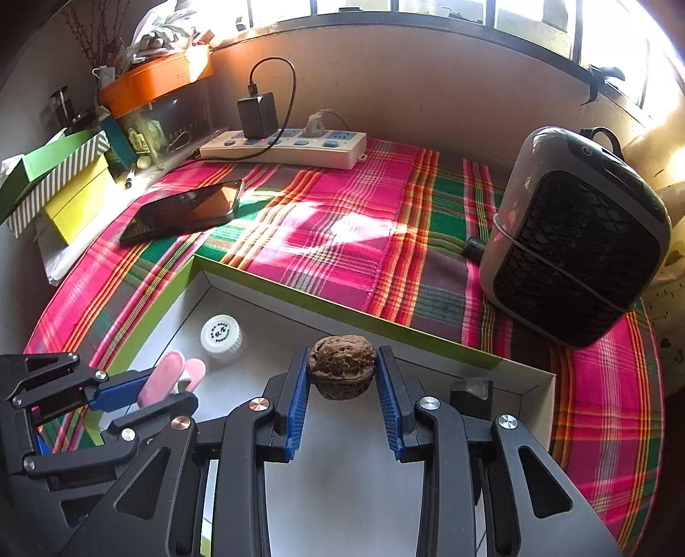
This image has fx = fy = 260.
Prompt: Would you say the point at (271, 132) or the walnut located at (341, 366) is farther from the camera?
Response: the point at (271, 132)

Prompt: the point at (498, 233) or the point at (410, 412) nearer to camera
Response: the point at (410, 412)

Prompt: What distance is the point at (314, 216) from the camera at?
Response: about 0.23 m

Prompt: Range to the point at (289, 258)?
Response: about 0.20 m

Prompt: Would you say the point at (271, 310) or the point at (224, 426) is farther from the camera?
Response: the point at (271, 310)

